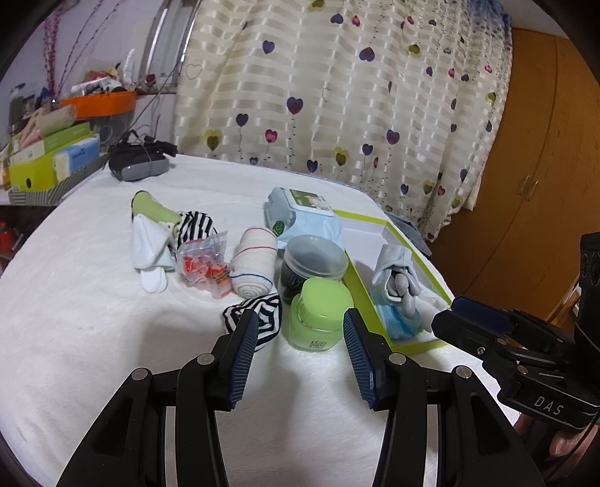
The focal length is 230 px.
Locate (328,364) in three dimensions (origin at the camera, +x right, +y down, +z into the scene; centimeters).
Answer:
(2.8, 10.7, 20.5)

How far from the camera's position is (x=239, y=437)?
13.0 cm

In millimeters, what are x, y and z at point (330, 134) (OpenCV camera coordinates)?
(111, -431, 747)

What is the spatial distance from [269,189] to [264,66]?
1.496ft

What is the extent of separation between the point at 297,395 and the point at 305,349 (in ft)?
0.155

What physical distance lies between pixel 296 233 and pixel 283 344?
5.33 inches

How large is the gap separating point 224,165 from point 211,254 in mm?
407

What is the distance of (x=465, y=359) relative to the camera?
0.793ft

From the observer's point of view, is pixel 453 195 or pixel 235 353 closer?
pixel 235 353

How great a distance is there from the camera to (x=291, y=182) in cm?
56.7

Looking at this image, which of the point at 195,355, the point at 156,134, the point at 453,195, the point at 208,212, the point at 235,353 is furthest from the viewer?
the point at 453,195

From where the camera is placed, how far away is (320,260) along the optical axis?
239mm

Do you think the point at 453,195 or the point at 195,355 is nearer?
the point at 195,355

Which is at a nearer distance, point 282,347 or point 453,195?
point 282,347

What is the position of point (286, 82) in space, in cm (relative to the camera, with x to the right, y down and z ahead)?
(-4.5, -58.3, 62.3)

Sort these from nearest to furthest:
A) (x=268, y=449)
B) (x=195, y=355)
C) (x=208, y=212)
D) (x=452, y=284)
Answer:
(x=268, y=449)
(x=195, y=355)
(x=208, y=212)
(x=452, y=284)

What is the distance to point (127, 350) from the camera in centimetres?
15.2

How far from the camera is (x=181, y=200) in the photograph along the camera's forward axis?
37.0 cm

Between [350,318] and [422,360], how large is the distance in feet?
0.648

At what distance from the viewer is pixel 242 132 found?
0.663m

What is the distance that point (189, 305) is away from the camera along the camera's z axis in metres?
0.216

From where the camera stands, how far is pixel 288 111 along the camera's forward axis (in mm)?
699

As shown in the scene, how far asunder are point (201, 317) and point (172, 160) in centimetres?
49.6
